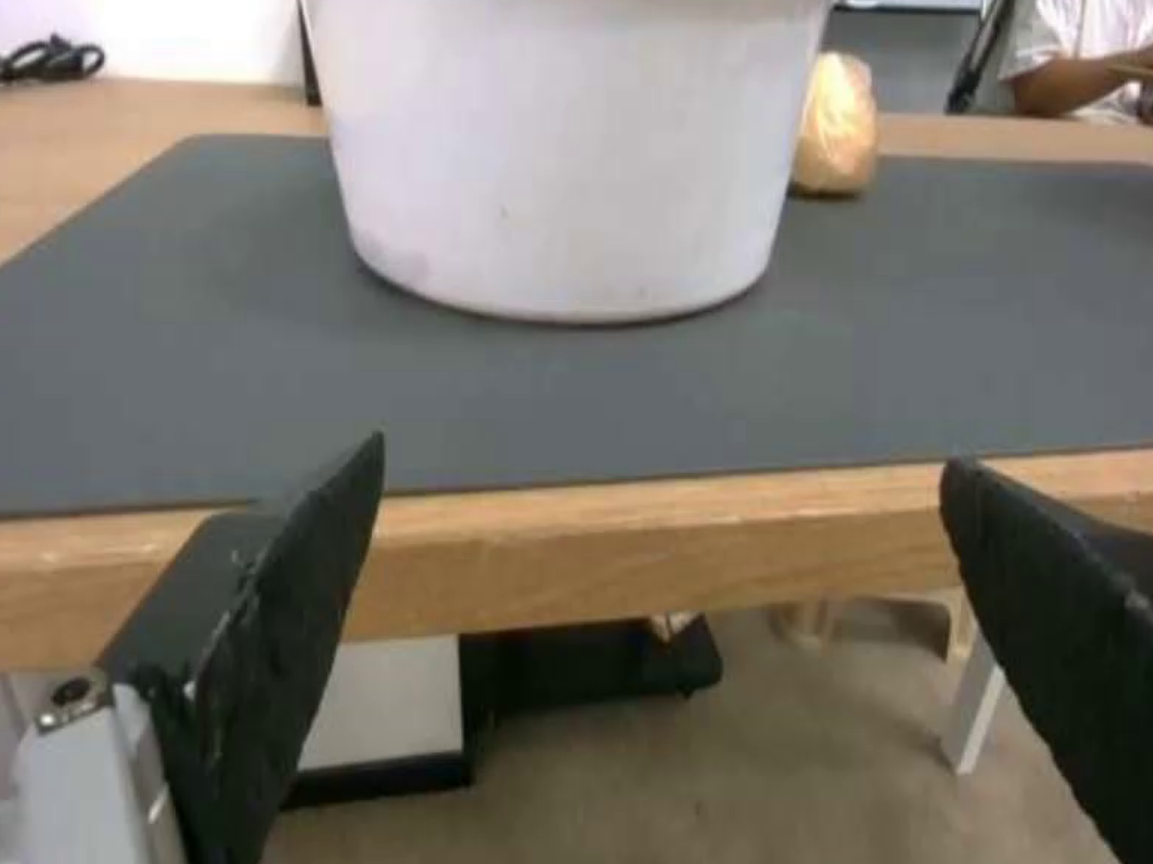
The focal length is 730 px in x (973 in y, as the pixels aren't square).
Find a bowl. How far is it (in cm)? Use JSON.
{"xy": [561, 124], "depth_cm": 24.3}
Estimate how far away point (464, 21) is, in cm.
22.7
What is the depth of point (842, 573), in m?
0.217
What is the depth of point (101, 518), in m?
0.183
